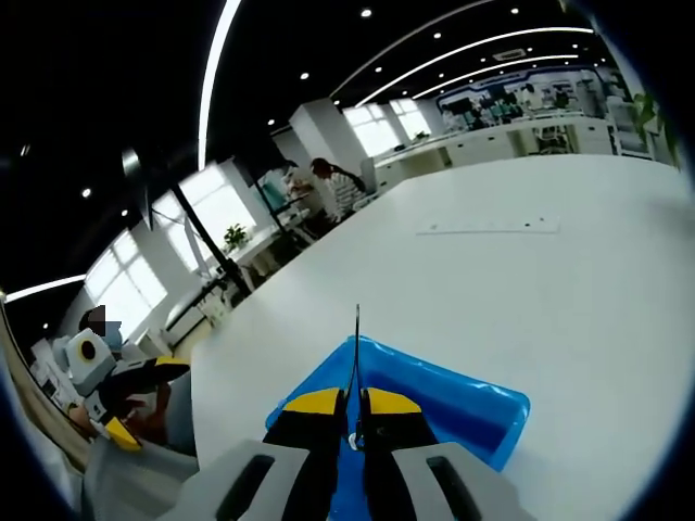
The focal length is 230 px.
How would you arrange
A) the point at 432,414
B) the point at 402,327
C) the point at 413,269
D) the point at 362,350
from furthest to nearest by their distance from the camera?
the point at 413,269 → the point at 402,327 → the point at 362,350 → the point at 432,414

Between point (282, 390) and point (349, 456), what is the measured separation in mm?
146

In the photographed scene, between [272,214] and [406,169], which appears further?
[406,169]

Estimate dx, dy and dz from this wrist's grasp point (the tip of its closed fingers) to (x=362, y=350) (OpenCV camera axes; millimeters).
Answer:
(7, 5, 81)

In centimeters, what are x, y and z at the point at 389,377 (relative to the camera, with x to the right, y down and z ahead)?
(3.7, 9.2, 19.8)

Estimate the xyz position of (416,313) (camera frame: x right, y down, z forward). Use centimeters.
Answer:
(8.2, 4.3, 27.3)

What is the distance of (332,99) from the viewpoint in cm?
371.0

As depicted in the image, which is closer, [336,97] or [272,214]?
[272,214]

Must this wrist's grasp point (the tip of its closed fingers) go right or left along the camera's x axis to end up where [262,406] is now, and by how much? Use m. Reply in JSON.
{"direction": "left", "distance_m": 0.120}

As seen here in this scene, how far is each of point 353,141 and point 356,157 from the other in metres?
0.34

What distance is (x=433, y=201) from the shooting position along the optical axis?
59.5 centimetres

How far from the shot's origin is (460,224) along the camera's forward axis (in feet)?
1.33

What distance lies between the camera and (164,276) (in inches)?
123.36

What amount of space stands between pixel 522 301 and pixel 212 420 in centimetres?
45.5

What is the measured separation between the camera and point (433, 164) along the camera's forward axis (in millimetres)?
3092

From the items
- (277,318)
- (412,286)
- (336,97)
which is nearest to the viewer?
(412,286)

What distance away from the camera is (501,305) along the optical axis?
0.21 meters

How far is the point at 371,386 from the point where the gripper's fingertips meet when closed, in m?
0.09

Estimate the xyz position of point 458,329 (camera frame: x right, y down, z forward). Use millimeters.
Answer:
(114, 54, 218)

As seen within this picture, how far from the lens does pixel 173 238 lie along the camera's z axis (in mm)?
3185

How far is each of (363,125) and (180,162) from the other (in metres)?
4.16

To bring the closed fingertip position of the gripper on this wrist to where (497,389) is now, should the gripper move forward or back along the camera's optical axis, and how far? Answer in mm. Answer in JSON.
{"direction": "back", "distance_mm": 25}

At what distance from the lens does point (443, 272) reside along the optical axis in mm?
311

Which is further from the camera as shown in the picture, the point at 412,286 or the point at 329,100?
the point at 329,100

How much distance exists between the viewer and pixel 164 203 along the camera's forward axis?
3.00 m

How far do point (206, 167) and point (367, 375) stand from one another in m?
4.73

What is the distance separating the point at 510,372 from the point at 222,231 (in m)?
4.46
